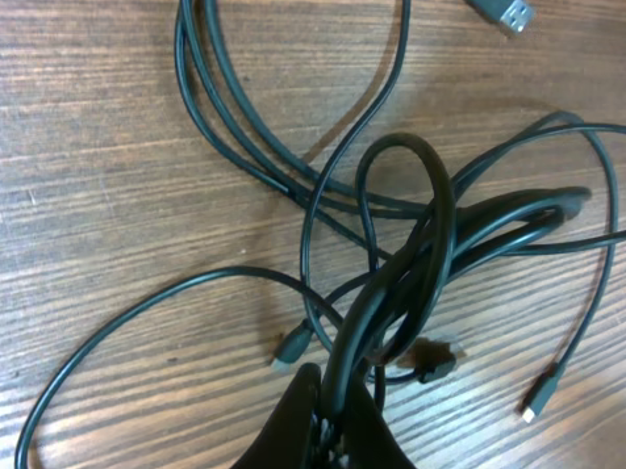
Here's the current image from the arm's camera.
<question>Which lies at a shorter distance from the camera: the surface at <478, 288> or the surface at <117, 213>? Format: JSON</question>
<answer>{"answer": "surface at <117, 213>"}</answer>
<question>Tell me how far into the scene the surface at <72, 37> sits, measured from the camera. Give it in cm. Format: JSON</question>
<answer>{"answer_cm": 13.4}</answer>
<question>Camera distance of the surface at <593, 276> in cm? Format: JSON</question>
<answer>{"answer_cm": 26.0}</answer>
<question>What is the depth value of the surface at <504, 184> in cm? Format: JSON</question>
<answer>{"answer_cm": 21.8}</answer>
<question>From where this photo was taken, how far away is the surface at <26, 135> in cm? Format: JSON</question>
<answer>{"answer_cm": 13.3}</answer>
